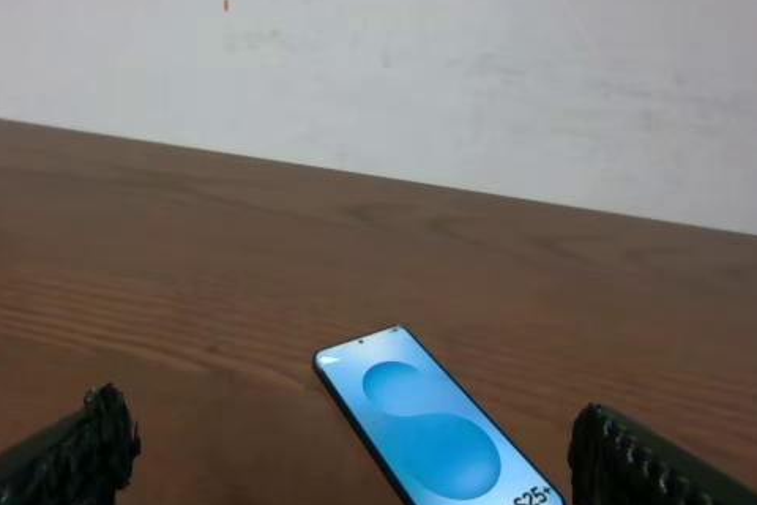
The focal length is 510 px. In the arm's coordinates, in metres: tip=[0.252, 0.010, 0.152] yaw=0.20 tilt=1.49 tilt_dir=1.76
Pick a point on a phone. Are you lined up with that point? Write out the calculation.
Phone: at (440, 450)
Going straight down, the gripper lands: below the image
Offset right in the image ≈ 0.070 m
Offset up in the image ≈ 0.122 m
Image right, in the arm's axes = (cos(yaw), sin(yaw)) = (cos(0.20), sin(0.20)) = (0.980, 0.199)
Image up, in the arm's axes = (-sin(yaw), cos(yaw)) = (-0.199, 0.980)
Move = offset right × image right + offset up × image up = 0.070 × (0.980, 0.199) + 0.122 × (-0.199, 0.980) = (0.044, 0.133) m
Goal = tip + move = (0.252, 0.010) + (0.044, 0.133) = (0.296, 0.143) m
Length of the move = √(0.044² + 0.133²) = 0.140 m
Lined up (within 0.02 m)? 0.140 ≥ 0.02, so no
